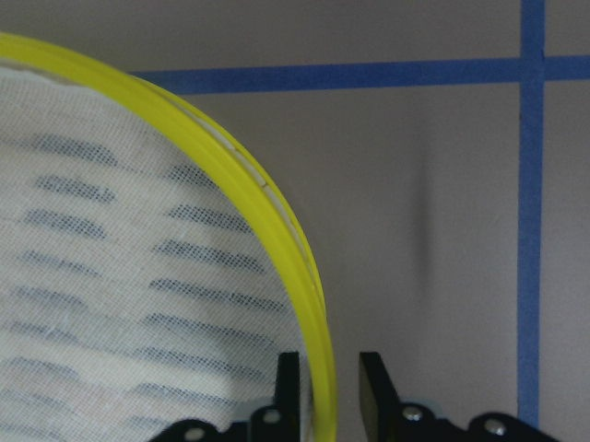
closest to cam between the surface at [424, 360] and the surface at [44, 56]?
surface at [44, 56]

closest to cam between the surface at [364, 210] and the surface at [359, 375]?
surface at [359, 375]

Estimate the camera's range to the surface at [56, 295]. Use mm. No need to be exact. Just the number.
158

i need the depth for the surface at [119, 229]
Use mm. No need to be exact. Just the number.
155

